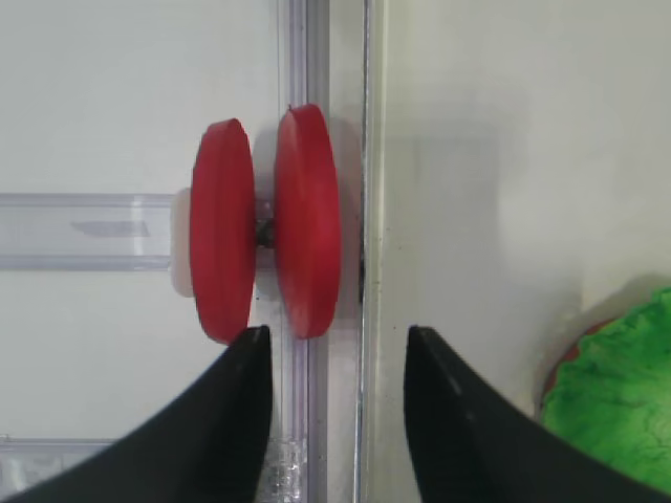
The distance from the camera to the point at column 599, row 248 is 23.5 cm.
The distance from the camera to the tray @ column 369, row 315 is 23.5 cm.
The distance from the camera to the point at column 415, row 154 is 23.1 cm.
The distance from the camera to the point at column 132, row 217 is 23.2 cm.
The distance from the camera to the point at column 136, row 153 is 23.0 cm.
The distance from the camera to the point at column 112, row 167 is 23.0 cm.
